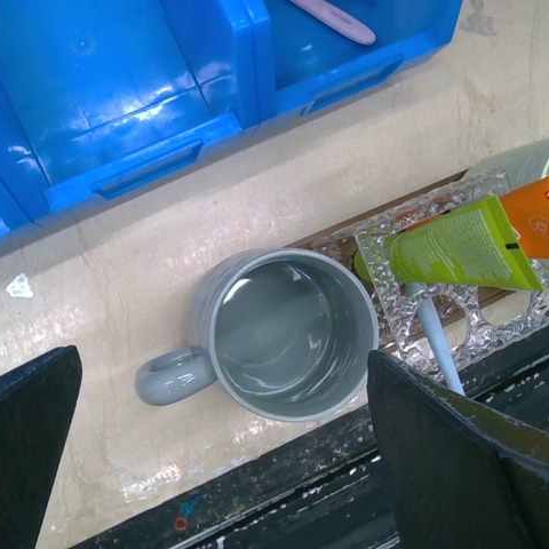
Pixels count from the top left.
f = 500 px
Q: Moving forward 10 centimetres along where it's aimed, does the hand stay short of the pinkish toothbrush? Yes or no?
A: yes
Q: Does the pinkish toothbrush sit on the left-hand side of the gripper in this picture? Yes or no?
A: no
